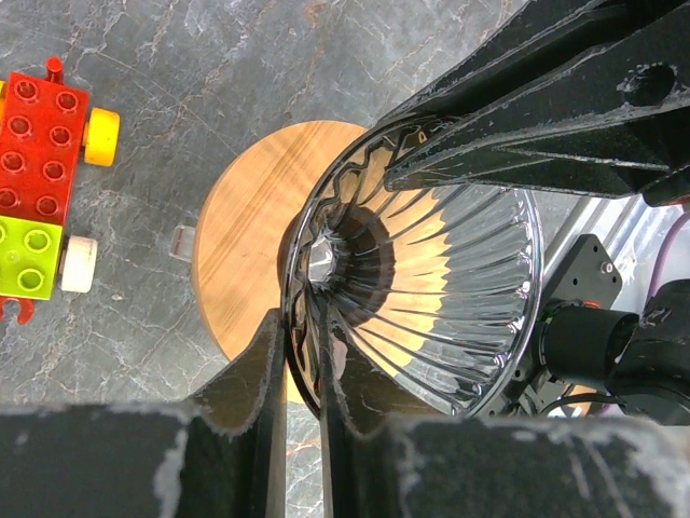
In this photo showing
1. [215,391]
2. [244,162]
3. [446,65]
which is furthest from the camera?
[446,65]

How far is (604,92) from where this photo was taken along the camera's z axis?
0.346 ft

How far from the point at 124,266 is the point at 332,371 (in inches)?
7.37

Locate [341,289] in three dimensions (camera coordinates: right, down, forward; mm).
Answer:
(-2, 13, 203)

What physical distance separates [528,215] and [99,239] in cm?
20.5

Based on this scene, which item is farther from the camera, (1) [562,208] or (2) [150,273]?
(1) [562,208]

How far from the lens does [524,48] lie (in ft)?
0.390

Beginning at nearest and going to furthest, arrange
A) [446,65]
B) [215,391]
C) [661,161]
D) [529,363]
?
1. [215,391]
2. [661,161]
3. [446,65]
4. [529,363]

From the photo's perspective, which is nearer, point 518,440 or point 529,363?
point 518,440

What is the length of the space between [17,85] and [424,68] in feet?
0.846

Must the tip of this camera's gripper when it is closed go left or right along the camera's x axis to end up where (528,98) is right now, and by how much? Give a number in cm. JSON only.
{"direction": "right", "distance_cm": 5.8}

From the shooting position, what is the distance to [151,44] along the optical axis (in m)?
0.246

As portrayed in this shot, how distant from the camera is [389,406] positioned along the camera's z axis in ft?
0.251

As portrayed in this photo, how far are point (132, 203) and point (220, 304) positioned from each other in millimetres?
108

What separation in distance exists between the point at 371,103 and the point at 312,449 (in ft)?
0.765

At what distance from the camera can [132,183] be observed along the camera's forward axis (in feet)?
0.795

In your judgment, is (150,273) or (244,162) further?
(150,273)

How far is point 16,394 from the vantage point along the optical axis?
0.709 ft

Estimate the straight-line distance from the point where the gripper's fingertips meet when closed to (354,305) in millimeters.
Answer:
55

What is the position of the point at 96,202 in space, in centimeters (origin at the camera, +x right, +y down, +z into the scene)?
(-13.0, -3.0, 23.3)

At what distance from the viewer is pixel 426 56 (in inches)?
13.50

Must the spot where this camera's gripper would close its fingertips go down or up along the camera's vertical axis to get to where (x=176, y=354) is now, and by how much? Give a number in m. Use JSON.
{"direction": "down", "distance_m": 0.035}

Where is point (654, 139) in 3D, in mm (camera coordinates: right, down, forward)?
(84, -32, 132)

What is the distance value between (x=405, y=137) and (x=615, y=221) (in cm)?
38.9

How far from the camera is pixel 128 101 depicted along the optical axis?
241 mm

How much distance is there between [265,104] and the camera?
0.280 metres

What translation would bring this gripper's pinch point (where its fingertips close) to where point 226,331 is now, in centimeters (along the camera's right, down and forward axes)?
(-3.2, 0.8, 2.5)
